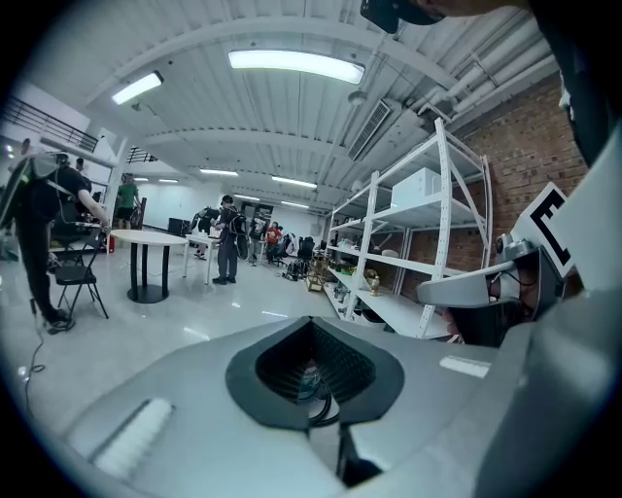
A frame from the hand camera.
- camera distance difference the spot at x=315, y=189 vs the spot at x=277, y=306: 6.9 ft
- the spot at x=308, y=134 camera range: 7.3 ft
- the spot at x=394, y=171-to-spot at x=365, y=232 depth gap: 1.3 ft
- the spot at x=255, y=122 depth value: 6.5 ft
